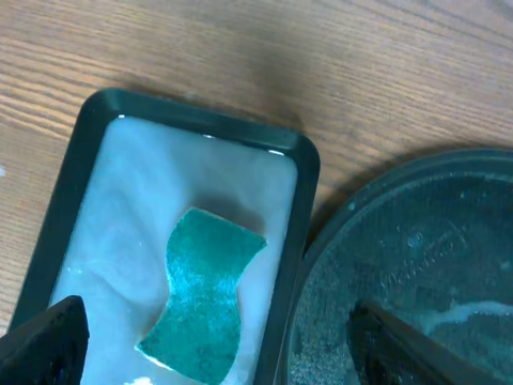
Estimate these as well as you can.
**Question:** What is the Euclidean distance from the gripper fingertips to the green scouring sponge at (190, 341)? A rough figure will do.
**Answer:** Something like 0.17 m.

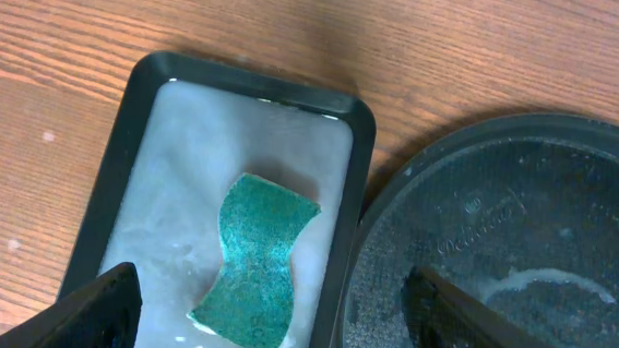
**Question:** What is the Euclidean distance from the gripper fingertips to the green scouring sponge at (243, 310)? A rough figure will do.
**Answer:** Something like 0.17 m.

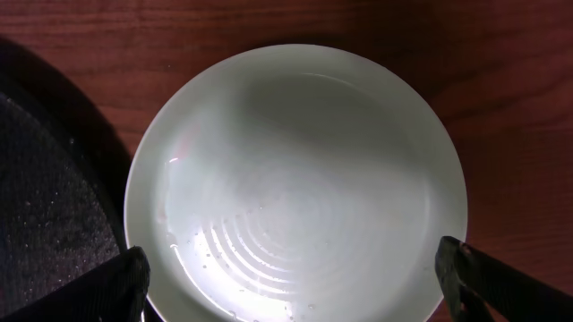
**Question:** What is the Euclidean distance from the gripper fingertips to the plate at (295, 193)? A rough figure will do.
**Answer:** Something like 0.09 m.

